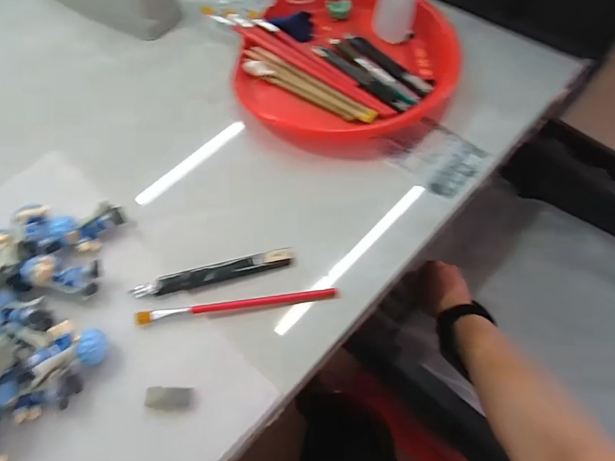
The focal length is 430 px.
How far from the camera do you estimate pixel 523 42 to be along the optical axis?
20.30 inches

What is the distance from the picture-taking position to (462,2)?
1.824ft

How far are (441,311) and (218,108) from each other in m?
0.34

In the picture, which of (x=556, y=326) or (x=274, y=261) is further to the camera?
(x=556, y=326)

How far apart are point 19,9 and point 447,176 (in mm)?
574

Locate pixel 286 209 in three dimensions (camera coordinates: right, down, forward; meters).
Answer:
(-0.022, -0.021, 0.430)

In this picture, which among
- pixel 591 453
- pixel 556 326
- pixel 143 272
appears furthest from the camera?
pixel 556 326

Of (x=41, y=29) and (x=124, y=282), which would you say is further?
(x=41, y=29)

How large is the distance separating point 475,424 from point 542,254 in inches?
10.75

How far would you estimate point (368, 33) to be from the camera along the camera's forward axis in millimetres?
528

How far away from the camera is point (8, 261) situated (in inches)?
13.65

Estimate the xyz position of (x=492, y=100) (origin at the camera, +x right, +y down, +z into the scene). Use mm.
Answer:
(200, -141, 479)

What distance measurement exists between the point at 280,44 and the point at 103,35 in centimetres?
23.6

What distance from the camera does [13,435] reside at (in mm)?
308

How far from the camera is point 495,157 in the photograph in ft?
1.46

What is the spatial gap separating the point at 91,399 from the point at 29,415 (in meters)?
0.04

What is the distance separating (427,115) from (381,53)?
10.1 cm

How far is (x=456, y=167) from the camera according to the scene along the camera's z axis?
1.435ft

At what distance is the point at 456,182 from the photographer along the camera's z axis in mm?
429

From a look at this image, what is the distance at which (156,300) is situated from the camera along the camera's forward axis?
14.10 inches

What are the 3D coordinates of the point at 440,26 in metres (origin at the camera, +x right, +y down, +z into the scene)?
(0.147, -0.228, 0.488)

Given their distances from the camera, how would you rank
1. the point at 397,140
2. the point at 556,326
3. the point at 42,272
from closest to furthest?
the point at 42,272, the point at 397,140, the point at 556,326
